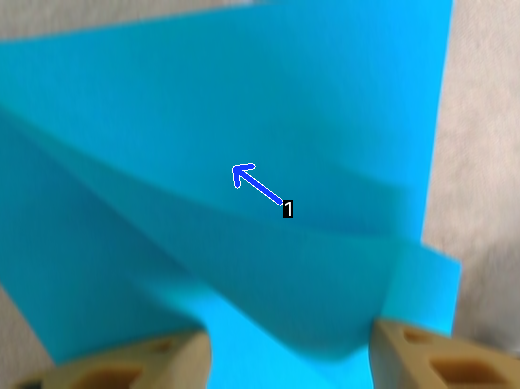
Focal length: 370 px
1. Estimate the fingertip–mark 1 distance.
4.7 cm.
